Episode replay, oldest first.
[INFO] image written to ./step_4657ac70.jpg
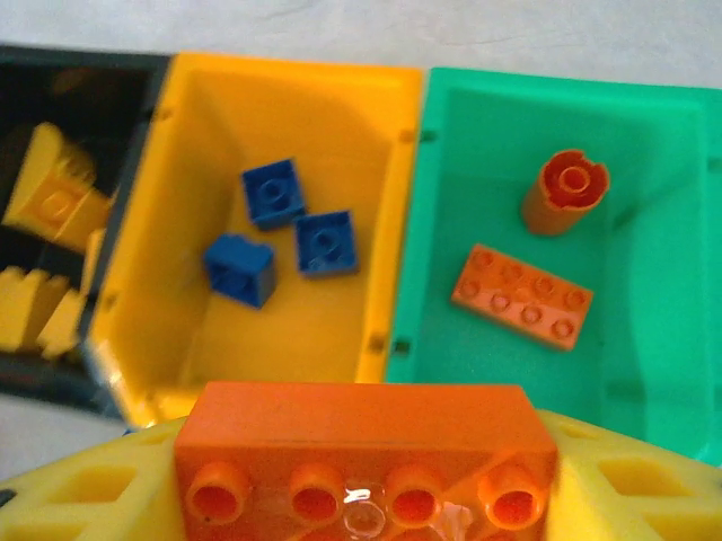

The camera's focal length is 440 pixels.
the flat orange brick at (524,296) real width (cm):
3.2
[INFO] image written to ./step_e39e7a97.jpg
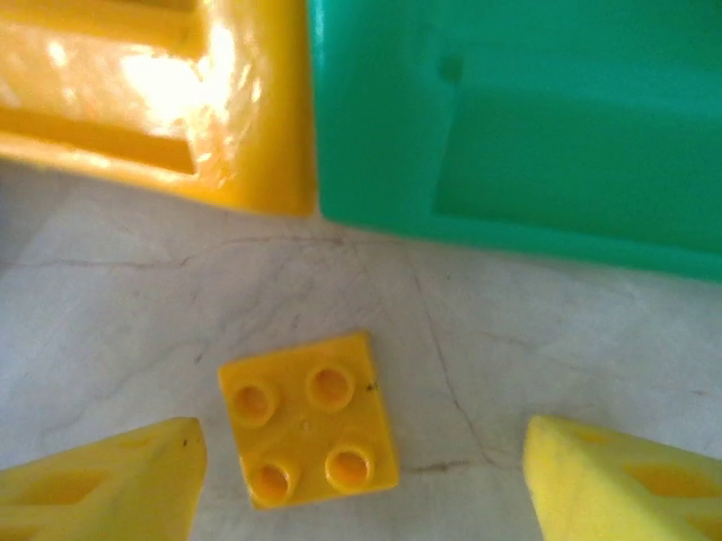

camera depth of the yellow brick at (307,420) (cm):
8.8
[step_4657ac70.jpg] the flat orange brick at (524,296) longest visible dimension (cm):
6.4
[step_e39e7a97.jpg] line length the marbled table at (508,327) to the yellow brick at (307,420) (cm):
4.6
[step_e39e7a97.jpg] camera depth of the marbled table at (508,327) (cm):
9.3
